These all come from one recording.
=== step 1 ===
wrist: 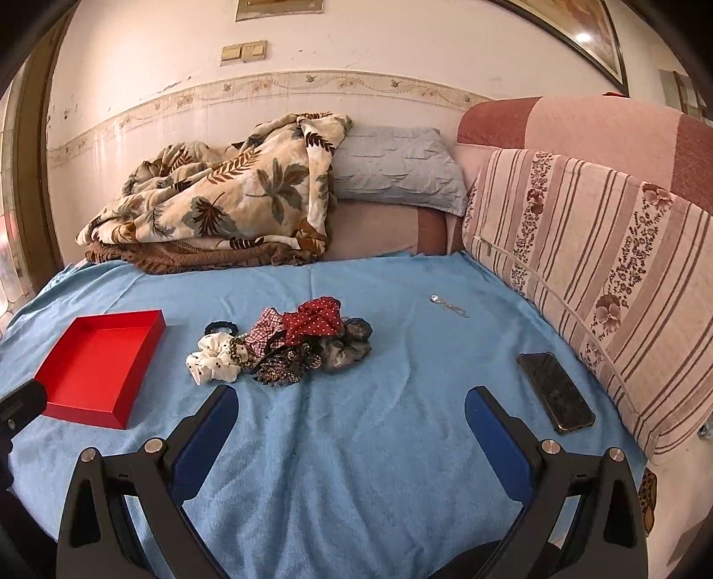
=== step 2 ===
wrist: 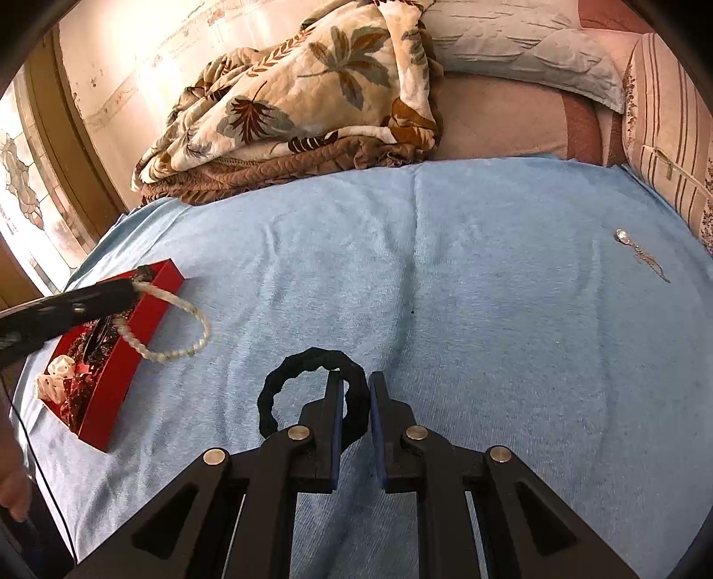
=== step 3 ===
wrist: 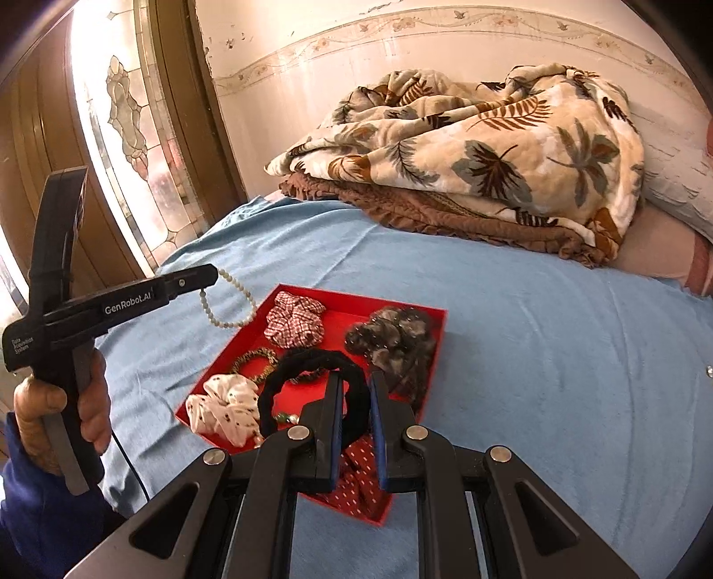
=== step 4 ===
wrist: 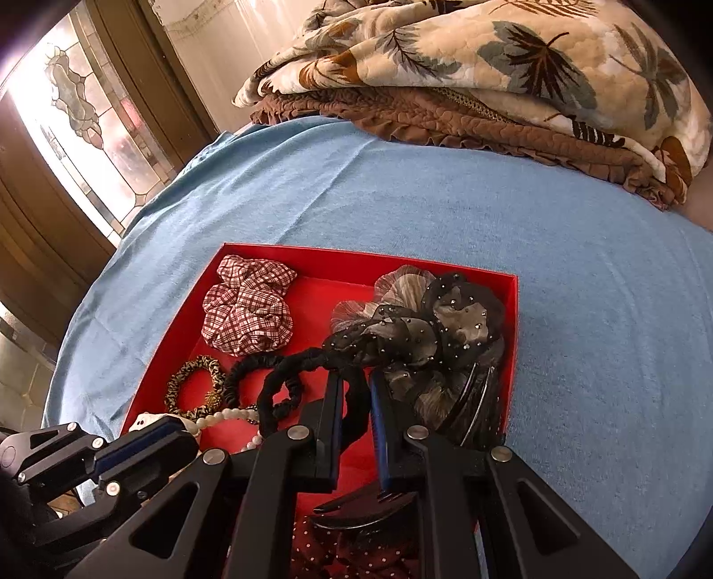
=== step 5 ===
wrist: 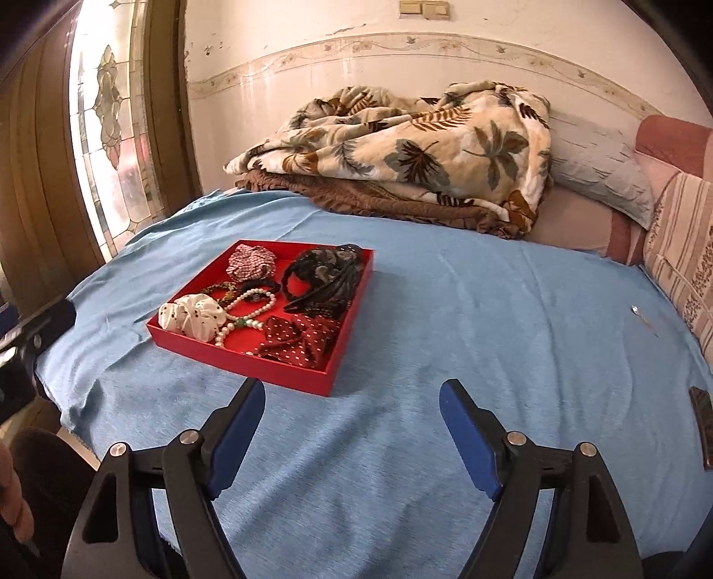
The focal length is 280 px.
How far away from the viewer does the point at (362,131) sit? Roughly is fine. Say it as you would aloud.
fifty-eight centimetres
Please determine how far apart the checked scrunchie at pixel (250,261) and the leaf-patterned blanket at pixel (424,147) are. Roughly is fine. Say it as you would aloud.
forty-two centimetres
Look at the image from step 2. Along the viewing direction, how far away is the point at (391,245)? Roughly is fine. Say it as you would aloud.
twenty-five centimetres
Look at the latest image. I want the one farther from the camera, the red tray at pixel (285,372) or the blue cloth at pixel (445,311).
the blue cloth
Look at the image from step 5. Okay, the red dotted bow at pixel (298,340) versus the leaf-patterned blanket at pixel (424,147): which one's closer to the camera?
the red dotted bow
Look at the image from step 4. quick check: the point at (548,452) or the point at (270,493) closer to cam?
the point at (270,493)
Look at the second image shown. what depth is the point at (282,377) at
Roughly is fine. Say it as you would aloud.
thirteen centimetres
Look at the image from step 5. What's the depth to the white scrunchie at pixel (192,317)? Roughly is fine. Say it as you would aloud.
twenty-six centimetres
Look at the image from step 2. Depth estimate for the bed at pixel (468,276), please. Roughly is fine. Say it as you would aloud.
twenty centimetres
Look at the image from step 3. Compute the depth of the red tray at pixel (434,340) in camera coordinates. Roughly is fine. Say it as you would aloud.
twenty-seven centimetres
